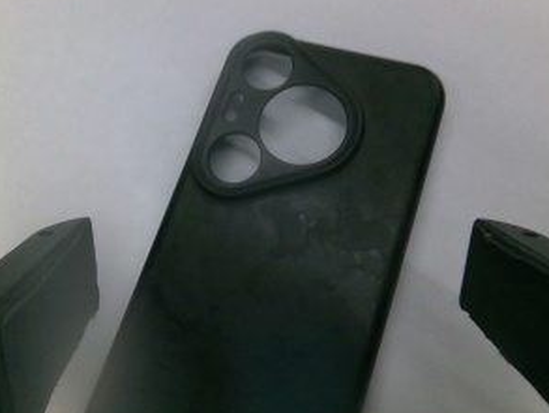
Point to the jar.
I can't answer that: there isn't a jar in the photo.
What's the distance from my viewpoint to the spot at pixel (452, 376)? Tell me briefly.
Approximately 5.0 inches.
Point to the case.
(285, 256)
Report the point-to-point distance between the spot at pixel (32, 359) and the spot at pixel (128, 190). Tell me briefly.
Approximately 3.7 inches.
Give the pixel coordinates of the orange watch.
This image doesn't seem to have an orange watch in it.
